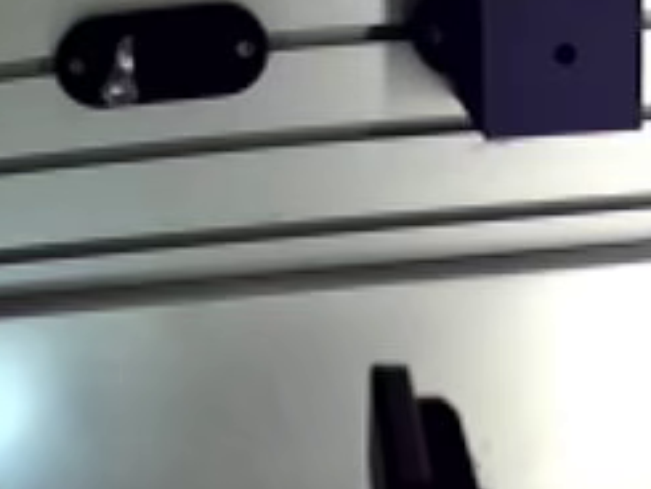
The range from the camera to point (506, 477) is 59.1 cm.
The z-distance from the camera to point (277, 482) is 57.9 cm.
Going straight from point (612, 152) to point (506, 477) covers 20.3 cm.
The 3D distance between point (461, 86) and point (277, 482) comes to 25.4 cm.
